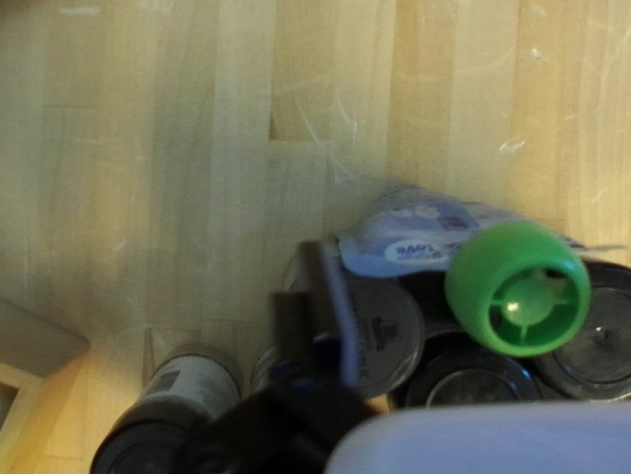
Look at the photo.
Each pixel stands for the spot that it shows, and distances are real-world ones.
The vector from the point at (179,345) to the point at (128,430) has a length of eleven centimetres.
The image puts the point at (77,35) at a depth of twenty-nine centimetres.
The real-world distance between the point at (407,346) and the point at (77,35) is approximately twenty-two centimetres.
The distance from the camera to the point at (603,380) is twenty-one centimetres.
